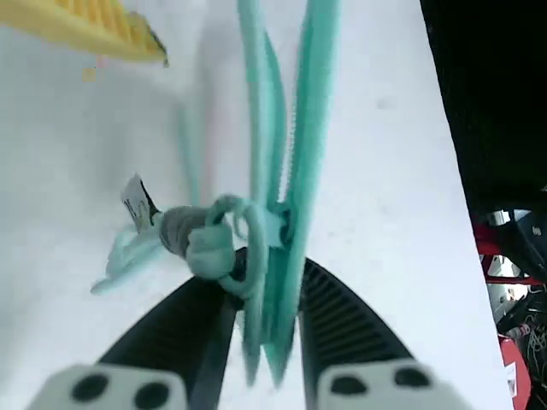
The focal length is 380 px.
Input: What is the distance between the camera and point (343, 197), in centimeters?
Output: about 37.8 cm
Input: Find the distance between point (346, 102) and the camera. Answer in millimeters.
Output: about 391 mm
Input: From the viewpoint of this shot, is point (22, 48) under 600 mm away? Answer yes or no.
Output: yes
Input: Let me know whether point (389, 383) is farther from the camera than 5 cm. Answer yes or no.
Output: yes
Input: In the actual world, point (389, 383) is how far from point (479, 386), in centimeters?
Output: about 49.5 cm
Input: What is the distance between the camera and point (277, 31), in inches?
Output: about 13.7 in
